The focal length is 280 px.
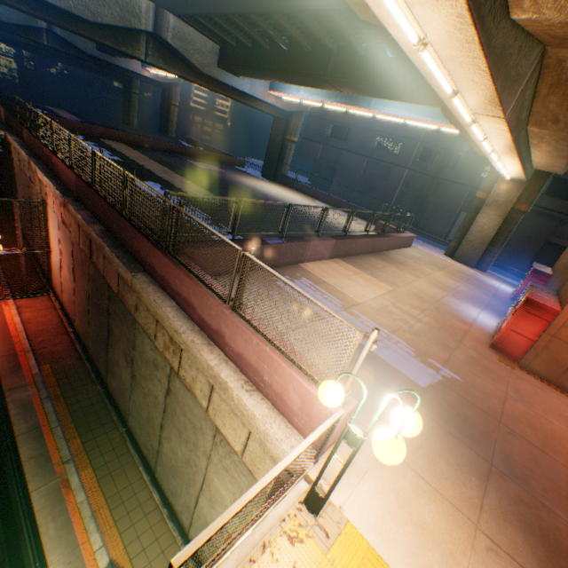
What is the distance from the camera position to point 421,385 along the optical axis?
21.7ft

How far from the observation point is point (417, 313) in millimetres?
10359

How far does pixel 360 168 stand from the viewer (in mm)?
36750

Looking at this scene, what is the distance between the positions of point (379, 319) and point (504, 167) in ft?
42.1

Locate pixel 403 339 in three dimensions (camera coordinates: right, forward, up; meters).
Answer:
(3.50, 8.34, -1.63)

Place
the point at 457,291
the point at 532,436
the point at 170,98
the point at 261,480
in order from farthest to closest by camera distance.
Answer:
the point at 170,98 > the point at 457,291 > the point at 532,436 > the point at 261,480

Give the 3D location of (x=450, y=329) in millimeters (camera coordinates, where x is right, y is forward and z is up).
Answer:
(5818, 9930, -1598)

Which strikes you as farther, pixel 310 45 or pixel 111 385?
pixel 310 45

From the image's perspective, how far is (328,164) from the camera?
3972cm

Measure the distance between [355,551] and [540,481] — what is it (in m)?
4.17

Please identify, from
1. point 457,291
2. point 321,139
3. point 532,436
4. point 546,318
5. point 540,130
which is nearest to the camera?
point 532,436

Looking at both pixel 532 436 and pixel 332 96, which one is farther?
pixel 332 96

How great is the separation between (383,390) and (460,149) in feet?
111

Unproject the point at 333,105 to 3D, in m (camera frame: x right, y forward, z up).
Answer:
(3.78, 21.81, 13.74)

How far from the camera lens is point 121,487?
8.48 meters

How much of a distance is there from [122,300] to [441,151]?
3652cm

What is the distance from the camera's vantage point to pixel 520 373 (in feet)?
28.1

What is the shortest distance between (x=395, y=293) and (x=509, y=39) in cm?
802

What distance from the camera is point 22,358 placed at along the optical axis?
36.9 ft

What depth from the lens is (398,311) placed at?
10.0 meters

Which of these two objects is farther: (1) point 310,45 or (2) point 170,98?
(2) point 170,98

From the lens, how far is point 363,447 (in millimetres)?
4691

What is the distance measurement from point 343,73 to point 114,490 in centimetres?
2008
